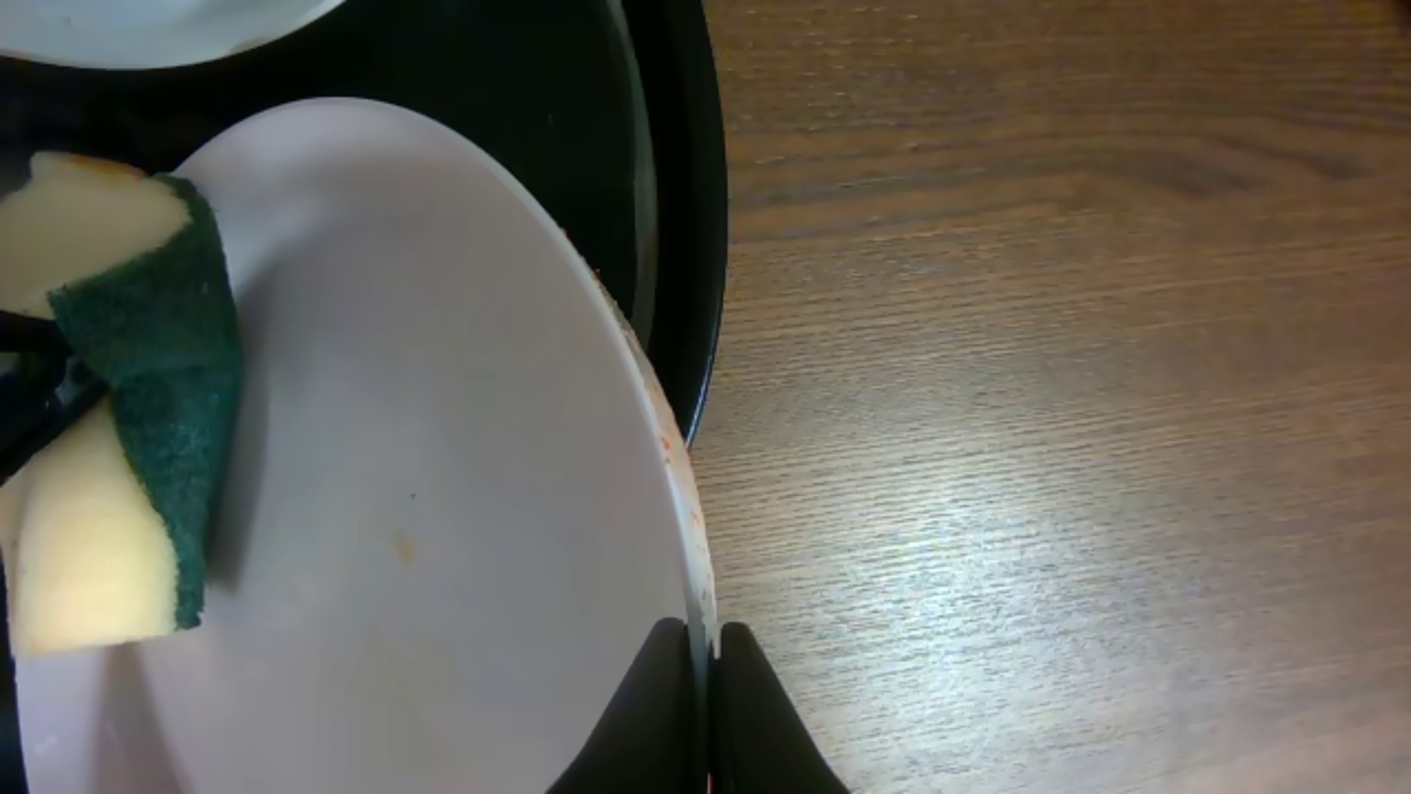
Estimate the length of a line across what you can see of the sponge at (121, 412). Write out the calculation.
Actual size ~ 8.9 cm
Edges: (121, 166), (121, 640)
Size in the image = 640 - 166 = 474 px
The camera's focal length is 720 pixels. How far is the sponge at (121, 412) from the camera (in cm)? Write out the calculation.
Depth = focal length * actual size / size in the image = 720 * 8.9 / 474 = 13.5 cm
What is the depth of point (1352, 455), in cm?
25.0
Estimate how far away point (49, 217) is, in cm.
12.7
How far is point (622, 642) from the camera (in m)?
0.106
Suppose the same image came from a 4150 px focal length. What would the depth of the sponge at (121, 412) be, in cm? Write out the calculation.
Depth = focal length * actual size / size in the image = 4150 * 8.9 / 474 = 77.9 cm
